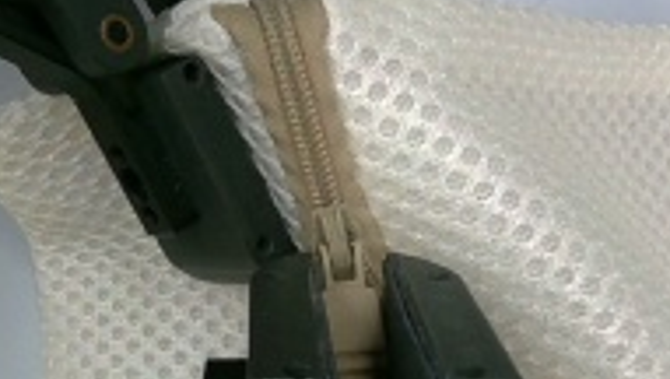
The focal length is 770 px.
Operator: What's the camera depth reading for the surface at (559, 377)?
A. 224 mm
B. 21 mm
C. 47 mm
D. 102 mm
Robot: D
Operator: Of the surface at (173, 377) and the surface at (317, 342), which has the smaller depth?
A. the surface at (317, 342)
B. the surface at (173, 377)
Robot: A
Operator: Is it the surface at (106, 135) or the surface at (110, 271) that's closer to the camera?
A. the surface at (110, 271)
B. the surface at (106, 135)
Robot: B
Operator: From where this photo was taken, how far away is the surface at (22, 156)?
A. 142 mm
B. 81 mm
Robot: A
Operator: please estimate depth for the surface at (82, 173)
A. 339 mm
B. 143 mm
C. 220 mm
Robot: B
